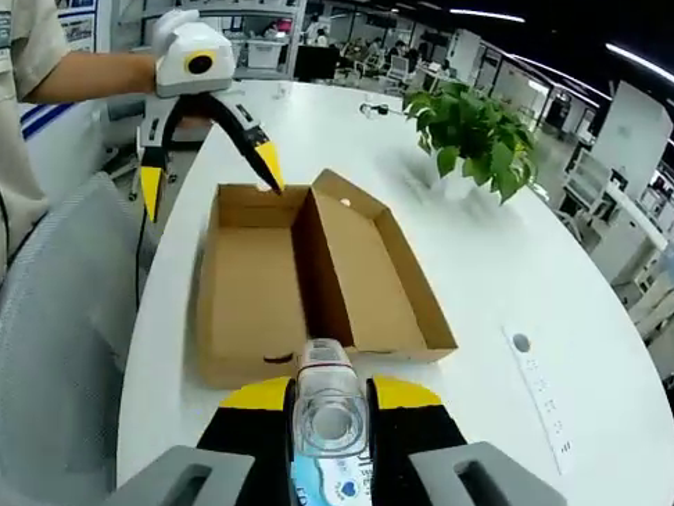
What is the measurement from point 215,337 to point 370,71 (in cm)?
586.6

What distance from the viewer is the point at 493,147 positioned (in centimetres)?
52.8

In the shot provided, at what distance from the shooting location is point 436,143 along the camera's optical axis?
637mm

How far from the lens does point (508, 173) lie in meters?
0.57

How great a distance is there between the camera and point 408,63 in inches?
189.88

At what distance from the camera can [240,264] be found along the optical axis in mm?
432

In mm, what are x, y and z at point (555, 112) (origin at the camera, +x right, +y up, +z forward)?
(4507, 2863, 4248)

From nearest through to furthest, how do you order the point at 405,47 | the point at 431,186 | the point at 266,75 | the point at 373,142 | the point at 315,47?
1. the point at 431,186
2. the point at 373,142
3. the point at 266,75
4. the point at 315,47
5. the point at 405,47

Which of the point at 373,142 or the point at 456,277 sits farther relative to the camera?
the point at 373,142

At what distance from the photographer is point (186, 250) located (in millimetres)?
434

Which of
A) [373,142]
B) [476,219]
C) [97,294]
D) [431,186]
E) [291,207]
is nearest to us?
[97,294]

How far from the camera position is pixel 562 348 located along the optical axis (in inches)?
16.44

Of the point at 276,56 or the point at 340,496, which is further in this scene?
the point at 276,56

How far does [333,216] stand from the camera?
1.442ft

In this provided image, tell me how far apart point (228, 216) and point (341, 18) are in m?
6.77

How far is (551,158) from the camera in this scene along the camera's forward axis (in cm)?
389.8

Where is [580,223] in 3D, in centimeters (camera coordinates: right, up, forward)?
(269.9, 31.7, 240.1)

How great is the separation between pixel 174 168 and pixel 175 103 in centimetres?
218.2

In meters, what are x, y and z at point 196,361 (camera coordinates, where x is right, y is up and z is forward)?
(-0.171, -0.132, 0.310)

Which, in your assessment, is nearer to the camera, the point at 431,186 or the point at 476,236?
the point at 476,236

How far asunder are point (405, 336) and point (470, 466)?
1.019 feet

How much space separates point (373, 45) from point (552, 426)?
666.5cm

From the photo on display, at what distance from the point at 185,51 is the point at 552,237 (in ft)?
3.19
